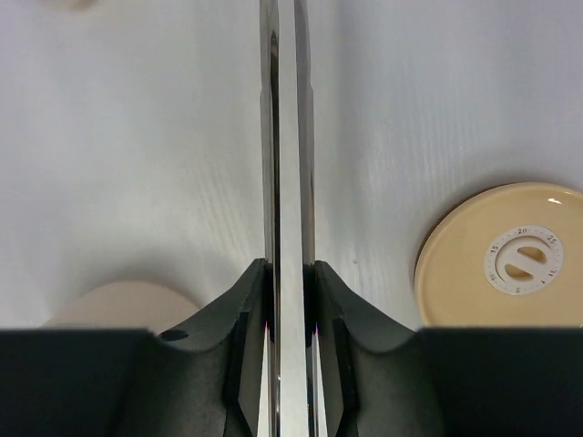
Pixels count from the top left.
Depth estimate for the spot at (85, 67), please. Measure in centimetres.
19.8
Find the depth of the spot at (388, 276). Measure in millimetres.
220
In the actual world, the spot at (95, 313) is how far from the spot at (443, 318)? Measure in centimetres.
23.0
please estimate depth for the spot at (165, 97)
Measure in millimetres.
200
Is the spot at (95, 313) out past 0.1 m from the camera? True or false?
True.
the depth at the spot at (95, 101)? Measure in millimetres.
203
